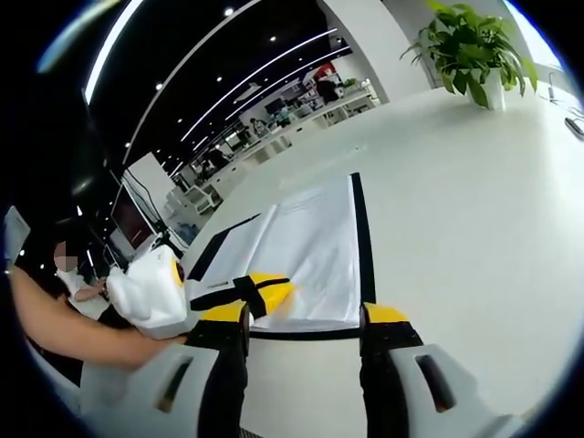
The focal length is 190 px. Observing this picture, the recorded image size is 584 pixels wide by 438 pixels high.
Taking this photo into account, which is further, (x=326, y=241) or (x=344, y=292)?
(x=326, y=241)

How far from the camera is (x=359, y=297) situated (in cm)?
17.0

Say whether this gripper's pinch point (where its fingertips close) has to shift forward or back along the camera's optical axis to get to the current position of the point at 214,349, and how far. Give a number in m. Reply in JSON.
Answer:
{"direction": "back", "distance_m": 0.065}

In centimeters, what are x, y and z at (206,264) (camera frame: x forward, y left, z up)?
(45.7, 24.4, -10.8)

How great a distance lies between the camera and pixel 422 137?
0.352m

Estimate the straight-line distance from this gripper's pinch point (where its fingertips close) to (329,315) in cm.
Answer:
5.4

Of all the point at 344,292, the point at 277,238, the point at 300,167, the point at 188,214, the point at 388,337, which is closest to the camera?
the point at 388,337

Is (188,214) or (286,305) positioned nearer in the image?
(286,305)

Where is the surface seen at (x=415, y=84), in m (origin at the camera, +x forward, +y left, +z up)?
(1.759, -1.591, 1.902)

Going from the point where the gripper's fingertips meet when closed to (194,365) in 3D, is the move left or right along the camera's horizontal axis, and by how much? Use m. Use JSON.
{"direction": "left", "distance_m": 0.042}

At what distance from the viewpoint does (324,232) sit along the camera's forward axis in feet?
0.908

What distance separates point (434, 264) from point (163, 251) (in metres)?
0.259

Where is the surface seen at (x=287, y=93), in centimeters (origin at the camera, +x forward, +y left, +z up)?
(426.9, 30.7, 343.3)

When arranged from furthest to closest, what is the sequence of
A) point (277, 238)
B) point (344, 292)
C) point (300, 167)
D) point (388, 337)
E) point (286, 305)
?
point (300, 167) > point (277, 238) > point (286, 305) > point (344, 292) > point (388, 337)

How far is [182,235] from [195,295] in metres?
3.883

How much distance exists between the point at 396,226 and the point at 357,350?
0.153 m

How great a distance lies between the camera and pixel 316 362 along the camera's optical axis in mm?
144

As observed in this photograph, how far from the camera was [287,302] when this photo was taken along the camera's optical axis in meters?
0.209

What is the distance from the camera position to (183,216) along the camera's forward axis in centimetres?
338.6

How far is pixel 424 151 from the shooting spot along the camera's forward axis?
0.306m

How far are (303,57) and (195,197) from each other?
539.1 centimetres

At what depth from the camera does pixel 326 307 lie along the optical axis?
0.175 meters

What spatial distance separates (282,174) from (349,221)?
1.581ft

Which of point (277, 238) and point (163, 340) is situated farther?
point (277, 238)

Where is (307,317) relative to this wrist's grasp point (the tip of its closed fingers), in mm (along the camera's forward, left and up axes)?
(51, -4, -32)

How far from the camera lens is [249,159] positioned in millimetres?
2755

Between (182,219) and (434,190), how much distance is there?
4.141 m
